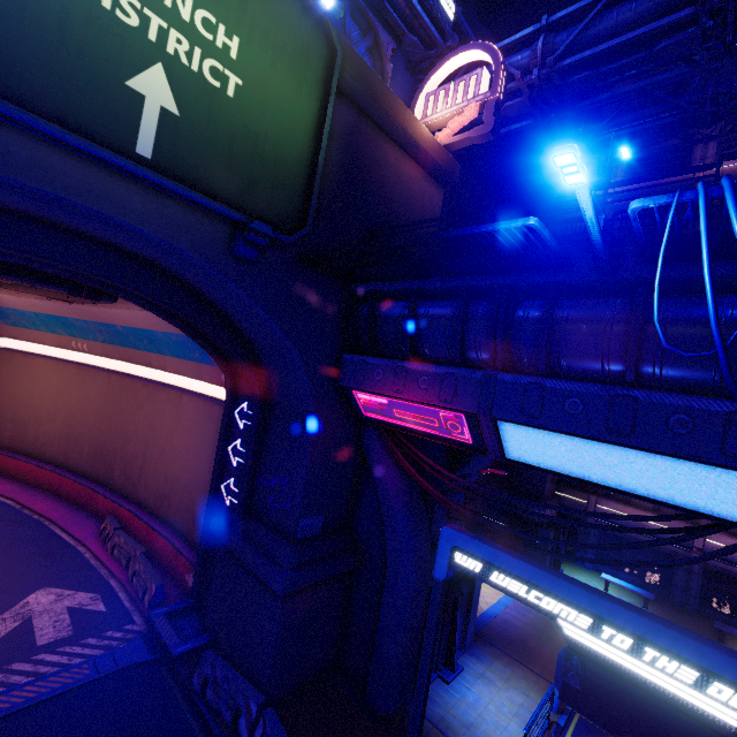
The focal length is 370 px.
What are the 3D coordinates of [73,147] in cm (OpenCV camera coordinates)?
(-488, -365, 609)

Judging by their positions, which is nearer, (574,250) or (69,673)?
(574,250)

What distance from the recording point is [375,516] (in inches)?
479

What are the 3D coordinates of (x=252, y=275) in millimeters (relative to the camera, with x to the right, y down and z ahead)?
(-2876, -2303, 9156)

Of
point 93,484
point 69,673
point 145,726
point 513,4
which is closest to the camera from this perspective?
point 145,726

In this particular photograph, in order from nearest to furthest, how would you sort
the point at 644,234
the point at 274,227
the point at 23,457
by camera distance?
the point at 644,234, the point at 274,227, the point at 23,457

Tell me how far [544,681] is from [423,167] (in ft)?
62.9

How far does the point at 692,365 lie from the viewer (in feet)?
20.3

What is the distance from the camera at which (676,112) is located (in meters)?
17.0

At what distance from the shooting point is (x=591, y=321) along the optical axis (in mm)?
7121

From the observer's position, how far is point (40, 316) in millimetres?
21578

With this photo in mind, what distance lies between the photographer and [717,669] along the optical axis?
439 cm

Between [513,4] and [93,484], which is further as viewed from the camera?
[513,4]

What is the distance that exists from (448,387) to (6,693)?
14161 mm

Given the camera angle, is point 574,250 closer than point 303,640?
Yes

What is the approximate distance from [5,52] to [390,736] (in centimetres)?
1669

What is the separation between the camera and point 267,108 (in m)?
8.27

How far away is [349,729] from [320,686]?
5.11 feet

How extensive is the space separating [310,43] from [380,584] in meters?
15.1

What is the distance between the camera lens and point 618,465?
22.6 ft

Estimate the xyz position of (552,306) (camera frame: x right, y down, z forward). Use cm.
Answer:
(374, -125, 750)

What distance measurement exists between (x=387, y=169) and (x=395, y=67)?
7727mm

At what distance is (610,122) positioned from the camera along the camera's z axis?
18578mm
